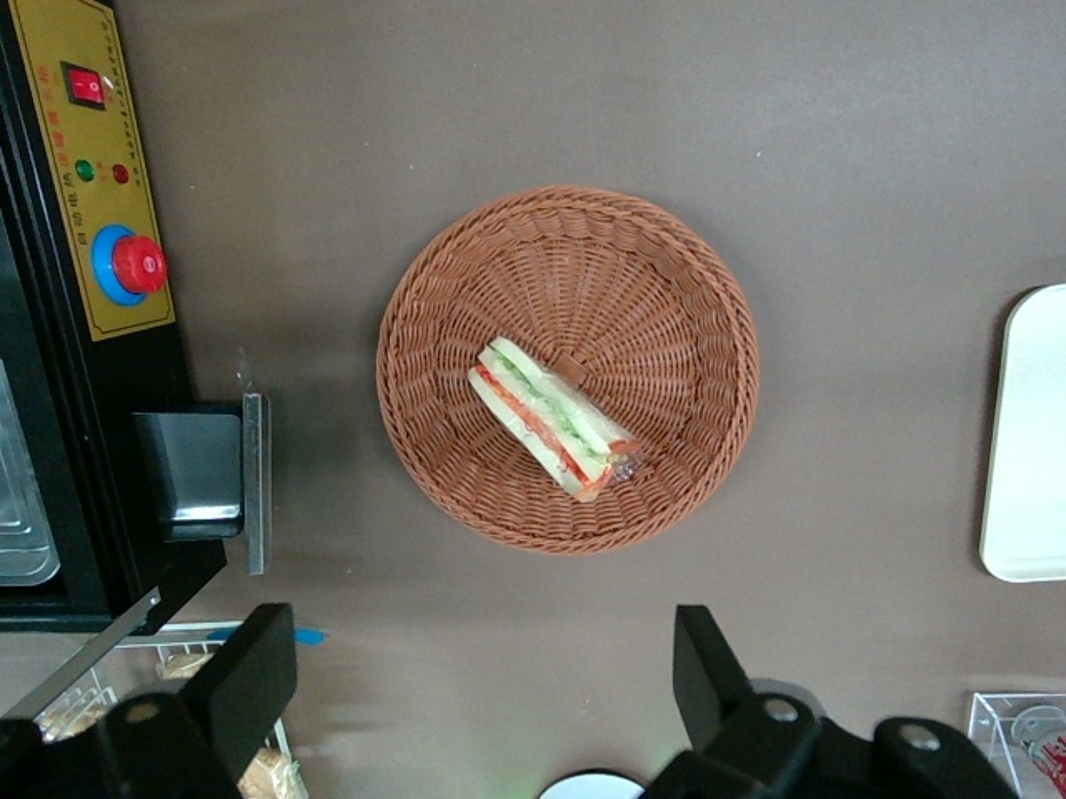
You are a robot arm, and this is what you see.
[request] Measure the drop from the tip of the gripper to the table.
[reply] 0.391m
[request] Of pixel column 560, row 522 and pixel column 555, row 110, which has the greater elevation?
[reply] pixel column 560, row 522
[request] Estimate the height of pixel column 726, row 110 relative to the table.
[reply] 0.000m
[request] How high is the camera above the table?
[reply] 0.528m
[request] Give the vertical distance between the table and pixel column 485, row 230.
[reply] 0.043m
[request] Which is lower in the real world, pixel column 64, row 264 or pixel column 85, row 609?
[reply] pixel column 64, row 264
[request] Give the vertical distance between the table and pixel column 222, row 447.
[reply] 0.071m
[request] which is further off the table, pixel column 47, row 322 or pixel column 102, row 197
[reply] pixel column 47, row 322
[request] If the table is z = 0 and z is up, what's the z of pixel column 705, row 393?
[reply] 0.019m
